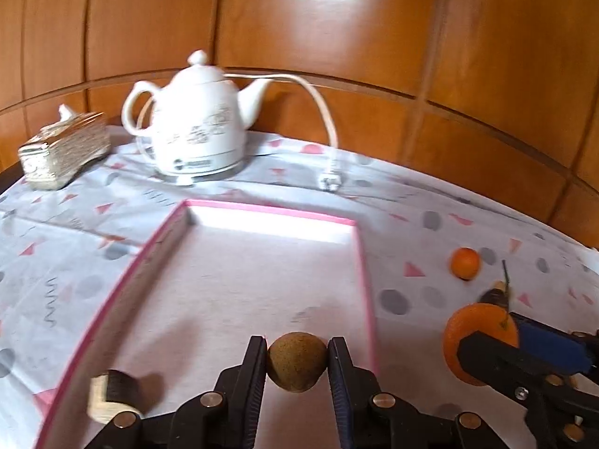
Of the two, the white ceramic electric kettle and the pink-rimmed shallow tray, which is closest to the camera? the pink-rimmed shallow tray
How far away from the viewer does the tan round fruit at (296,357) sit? ~10.9cm
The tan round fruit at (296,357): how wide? ~2.4cm
